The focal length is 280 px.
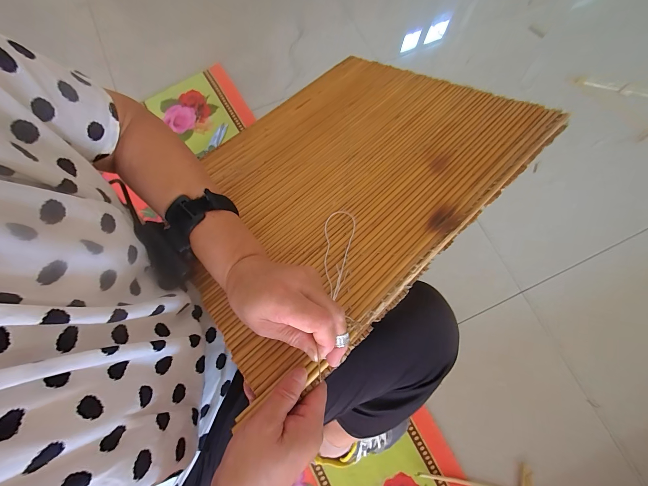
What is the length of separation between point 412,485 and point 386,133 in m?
0.724

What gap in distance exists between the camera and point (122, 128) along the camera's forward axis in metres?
0.285

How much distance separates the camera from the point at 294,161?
1.398 ft

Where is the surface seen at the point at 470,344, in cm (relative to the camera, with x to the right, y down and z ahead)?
(42.2, 29.4, 81.1)

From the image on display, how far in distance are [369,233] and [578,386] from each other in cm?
76.5

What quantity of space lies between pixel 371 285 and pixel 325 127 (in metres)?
0.294

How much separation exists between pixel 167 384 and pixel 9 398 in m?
0.119

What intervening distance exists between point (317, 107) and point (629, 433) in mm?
988

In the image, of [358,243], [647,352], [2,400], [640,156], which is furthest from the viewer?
[640,156]

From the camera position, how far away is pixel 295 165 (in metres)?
0.420

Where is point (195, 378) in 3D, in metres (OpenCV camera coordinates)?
(-0.130, 0.137, 0.284)

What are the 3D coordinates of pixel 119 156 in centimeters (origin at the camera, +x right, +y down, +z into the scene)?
(-21.2, -9.0, 29.1)

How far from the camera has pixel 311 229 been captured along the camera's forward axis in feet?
1.154

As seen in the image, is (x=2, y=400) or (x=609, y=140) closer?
(x=2, y=400)

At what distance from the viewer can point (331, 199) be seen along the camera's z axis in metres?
0.371

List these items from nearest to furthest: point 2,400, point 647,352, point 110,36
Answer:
point 2,400 → point 647,352 → point 110,36

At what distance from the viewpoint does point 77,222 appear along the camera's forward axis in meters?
0.209

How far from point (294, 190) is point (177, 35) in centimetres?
195.4

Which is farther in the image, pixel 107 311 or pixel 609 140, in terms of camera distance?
pixel 609 140

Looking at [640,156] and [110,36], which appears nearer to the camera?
[640,156]

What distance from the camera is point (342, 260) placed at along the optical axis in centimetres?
31.4

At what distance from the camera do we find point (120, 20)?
1564 mm

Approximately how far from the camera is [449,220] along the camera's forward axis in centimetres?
31.2
